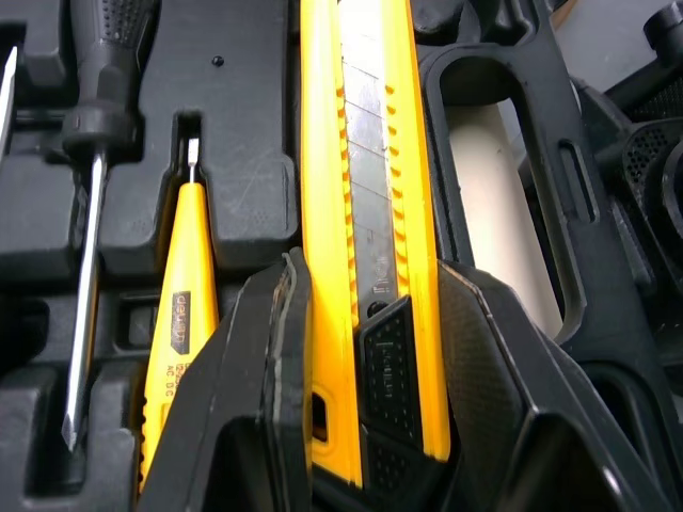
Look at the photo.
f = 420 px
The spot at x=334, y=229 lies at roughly 9.6 cm from the camera.
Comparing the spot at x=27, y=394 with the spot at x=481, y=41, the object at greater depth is the spot at x=481, y=41.
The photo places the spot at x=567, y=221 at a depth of 11.0 cm.
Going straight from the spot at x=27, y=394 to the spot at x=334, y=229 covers 7.9 cm.
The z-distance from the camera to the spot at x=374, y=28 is 10.6 cm.
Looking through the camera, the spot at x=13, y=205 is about 10.5 cm away.
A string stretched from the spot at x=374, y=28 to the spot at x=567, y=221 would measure 7.1 cm.
